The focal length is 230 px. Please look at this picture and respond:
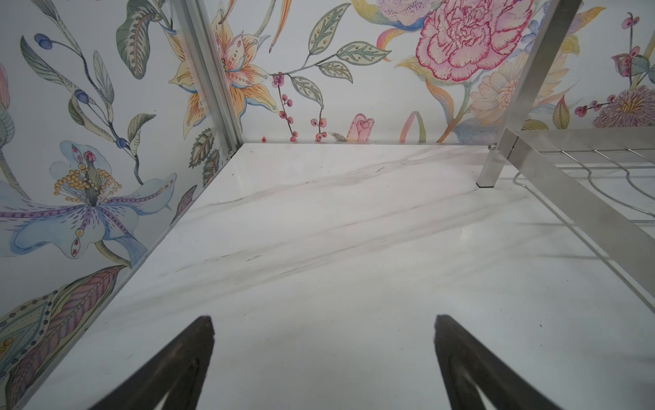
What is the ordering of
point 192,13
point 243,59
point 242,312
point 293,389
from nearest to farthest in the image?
point 293,389 → point 242,312 → point 192,13 → point 243,59

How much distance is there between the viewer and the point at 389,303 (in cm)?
20.4

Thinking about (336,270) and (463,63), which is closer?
(336,270)

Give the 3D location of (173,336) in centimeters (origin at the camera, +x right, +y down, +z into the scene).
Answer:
(-12.7, 10.7, 19.2)

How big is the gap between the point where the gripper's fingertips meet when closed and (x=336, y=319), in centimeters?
11.1

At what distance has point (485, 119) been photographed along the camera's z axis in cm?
42.3

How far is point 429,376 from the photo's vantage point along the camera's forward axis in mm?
163

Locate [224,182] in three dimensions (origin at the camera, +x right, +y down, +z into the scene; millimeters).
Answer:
(-158, -26, 362)

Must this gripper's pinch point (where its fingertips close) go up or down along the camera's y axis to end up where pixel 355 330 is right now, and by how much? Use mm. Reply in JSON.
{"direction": "down", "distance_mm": 50}

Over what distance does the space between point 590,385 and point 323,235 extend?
0.226 meters

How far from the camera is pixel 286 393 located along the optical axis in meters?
0.160

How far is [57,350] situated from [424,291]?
0.380 metres

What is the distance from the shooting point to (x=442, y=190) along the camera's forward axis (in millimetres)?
316

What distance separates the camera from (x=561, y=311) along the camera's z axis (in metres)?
0.189

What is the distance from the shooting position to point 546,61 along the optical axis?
221mm

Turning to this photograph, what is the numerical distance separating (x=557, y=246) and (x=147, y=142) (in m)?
0.517

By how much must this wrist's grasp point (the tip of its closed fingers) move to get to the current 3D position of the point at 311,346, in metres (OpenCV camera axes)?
(-0.011, 0.058, 0.087)

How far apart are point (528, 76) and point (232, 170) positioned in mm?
401

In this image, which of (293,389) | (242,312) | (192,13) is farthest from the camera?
(192,13)

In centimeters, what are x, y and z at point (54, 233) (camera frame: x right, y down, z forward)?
(-27.9, 3.2, 23.6)

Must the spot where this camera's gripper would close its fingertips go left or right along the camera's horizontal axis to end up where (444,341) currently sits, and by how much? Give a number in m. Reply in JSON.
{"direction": "right", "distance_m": 0.046}

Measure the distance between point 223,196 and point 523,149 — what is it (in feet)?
1.244

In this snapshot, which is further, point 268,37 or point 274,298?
point 268,37

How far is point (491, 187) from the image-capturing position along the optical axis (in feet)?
1.026

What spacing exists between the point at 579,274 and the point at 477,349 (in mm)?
232

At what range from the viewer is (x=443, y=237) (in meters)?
0.255
